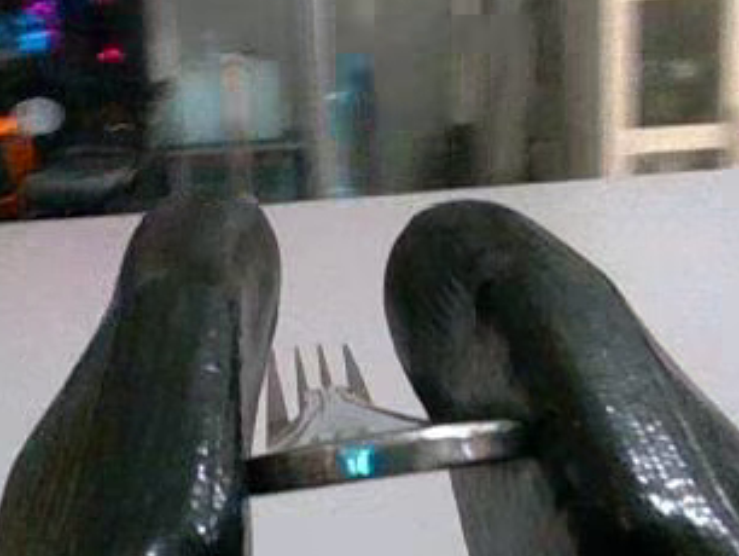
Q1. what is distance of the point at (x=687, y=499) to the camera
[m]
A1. Around 0.065 metres.

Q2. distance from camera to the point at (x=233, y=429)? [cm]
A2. Around 6.7 centimetres.

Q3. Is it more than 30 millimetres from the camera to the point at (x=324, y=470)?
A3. Yes.

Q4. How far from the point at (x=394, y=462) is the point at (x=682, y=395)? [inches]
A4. Around 0.8 inches.

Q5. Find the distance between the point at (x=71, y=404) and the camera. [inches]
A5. Around 2.6 inches.

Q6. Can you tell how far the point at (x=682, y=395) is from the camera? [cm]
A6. Around 7.2 centimetres.

